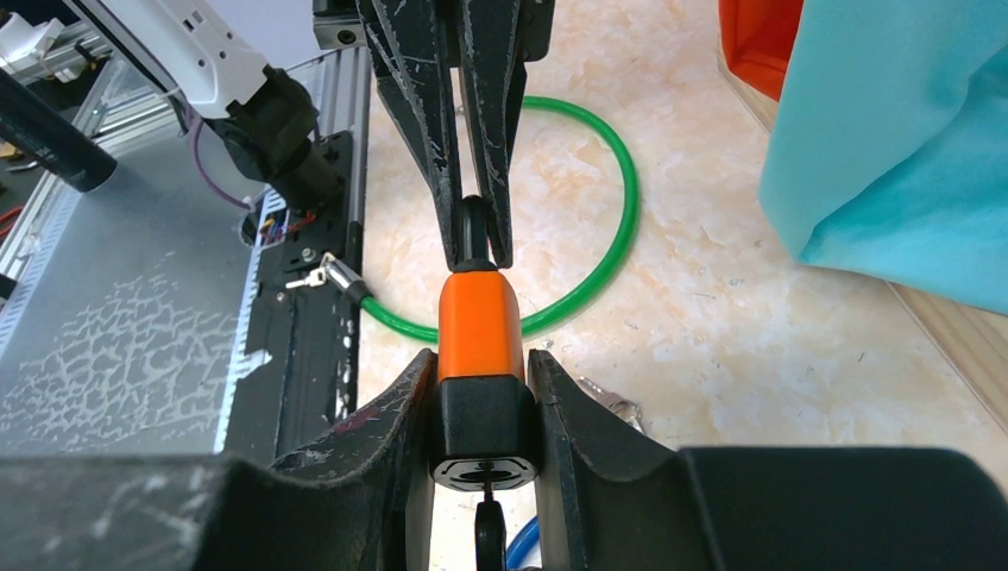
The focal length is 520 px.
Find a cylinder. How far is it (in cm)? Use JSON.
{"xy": [36, 130], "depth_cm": 68.0}
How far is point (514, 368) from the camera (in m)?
0.11
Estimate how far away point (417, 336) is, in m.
0.43
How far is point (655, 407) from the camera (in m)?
0.35
